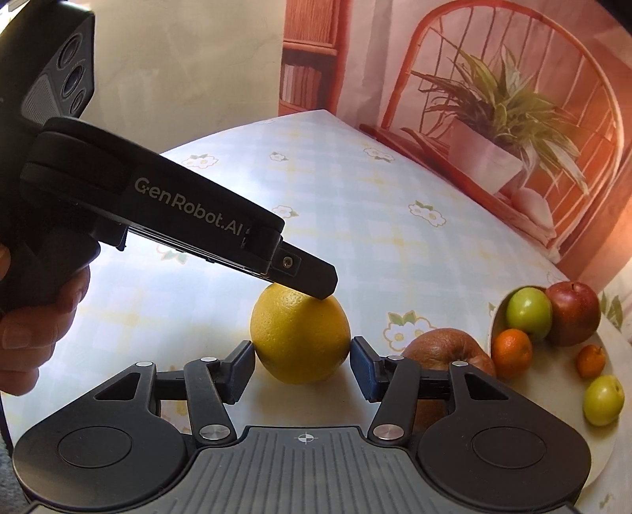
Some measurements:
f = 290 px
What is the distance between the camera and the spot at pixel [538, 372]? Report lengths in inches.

Around 7.3 in.

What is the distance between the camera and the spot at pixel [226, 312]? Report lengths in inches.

Around 8.2 in.

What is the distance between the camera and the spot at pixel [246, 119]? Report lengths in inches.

Around 34.8 in.

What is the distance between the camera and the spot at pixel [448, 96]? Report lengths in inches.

Around 15.1 in.

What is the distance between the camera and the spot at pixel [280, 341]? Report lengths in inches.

Around 4.9 in.

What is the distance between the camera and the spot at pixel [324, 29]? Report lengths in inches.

Around 17.7 in.

